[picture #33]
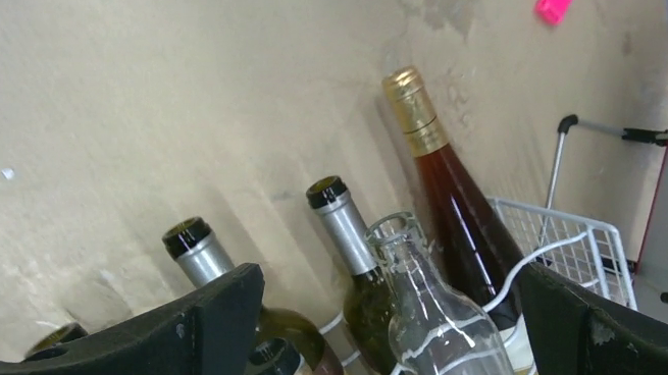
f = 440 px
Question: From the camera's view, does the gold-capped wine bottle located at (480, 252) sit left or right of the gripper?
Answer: Right

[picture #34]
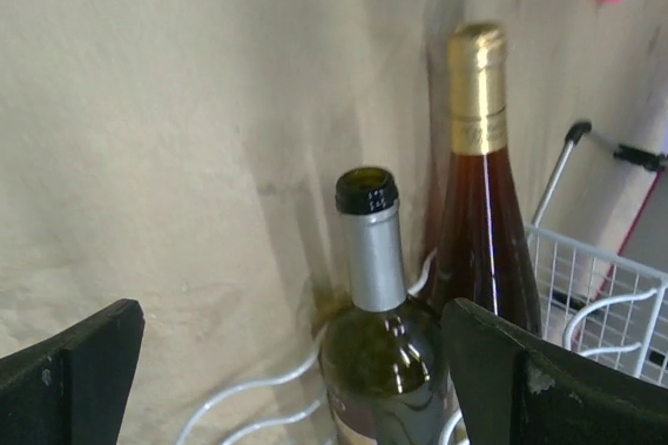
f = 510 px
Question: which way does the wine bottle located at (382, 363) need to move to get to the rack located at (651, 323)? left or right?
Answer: Right

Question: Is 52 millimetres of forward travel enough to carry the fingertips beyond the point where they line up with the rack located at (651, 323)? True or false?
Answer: False

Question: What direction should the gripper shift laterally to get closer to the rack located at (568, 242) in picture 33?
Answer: Right

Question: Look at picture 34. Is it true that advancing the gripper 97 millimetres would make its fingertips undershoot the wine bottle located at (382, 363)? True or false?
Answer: False

